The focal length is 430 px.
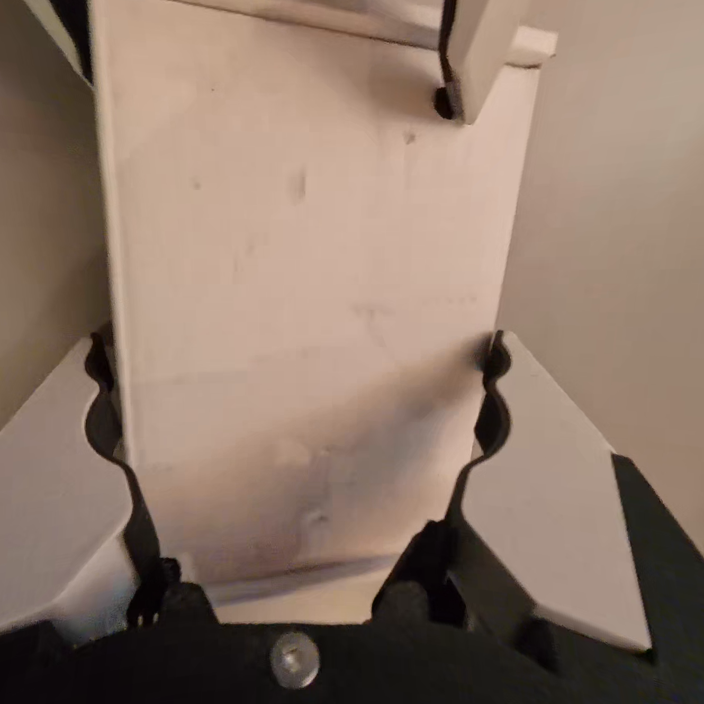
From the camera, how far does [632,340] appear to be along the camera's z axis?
23.7cm

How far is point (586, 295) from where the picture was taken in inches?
8.52

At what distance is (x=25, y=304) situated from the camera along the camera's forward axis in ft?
0.412

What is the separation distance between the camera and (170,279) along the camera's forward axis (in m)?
0.093

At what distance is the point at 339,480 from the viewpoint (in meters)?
0.124

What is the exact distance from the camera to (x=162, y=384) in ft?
0.320

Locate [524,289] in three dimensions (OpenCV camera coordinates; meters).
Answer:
(0.073, -0.027, 0.202)

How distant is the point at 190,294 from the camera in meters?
0.096

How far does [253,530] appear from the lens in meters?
0.117

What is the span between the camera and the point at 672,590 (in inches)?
2.61

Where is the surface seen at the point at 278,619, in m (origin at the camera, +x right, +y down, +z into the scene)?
(-0.036, 0.125, 0.191)
